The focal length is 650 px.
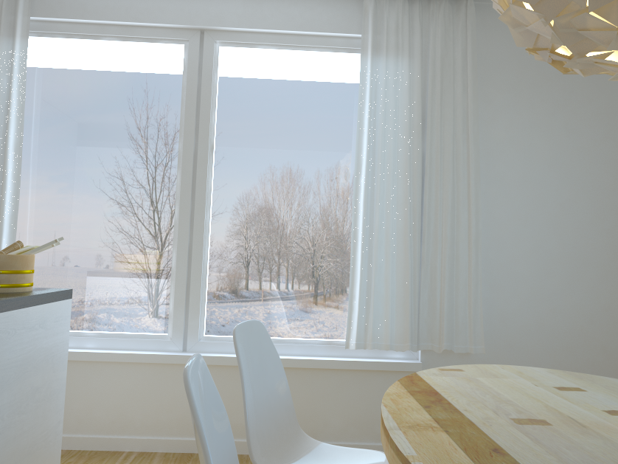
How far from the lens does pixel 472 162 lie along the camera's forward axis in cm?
379

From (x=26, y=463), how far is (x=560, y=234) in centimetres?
302

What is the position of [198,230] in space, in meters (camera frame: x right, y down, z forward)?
(-0.65, -0.01, 3.85)

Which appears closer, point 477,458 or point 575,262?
point 477,458

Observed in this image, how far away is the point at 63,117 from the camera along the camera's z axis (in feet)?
12.7

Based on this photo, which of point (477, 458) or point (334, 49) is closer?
point (477, 458)

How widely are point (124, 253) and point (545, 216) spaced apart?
250 centimetres

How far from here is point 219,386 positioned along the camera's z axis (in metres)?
3.76

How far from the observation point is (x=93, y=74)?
3.89 m

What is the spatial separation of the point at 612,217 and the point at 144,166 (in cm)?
281

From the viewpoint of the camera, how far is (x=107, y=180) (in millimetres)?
3869

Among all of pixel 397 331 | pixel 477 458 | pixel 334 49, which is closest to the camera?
pixel 477 458

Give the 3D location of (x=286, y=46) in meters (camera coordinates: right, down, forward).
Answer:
(-0.14, -1.13, 3.92)

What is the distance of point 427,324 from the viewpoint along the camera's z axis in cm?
374

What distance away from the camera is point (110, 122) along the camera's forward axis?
3880 mm

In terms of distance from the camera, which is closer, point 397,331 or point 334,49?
point 397,331

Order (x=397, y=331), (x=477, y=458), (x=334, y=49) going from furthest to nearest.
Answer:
(x=334, y=49)
(x=397, y=331)
(x=477, y=458)

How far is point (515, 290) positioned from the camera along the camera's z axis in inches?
152

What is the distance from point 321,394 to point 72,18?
2.63 m

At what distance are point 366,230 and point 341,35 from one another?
1.20m

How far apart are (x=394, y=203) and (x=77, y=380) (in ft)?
6.72

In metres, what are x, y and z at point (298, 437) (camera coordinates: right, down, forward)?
(-0.04, 0.71, 2.31)

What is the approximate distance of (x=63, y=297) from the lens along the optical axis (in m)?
2.63
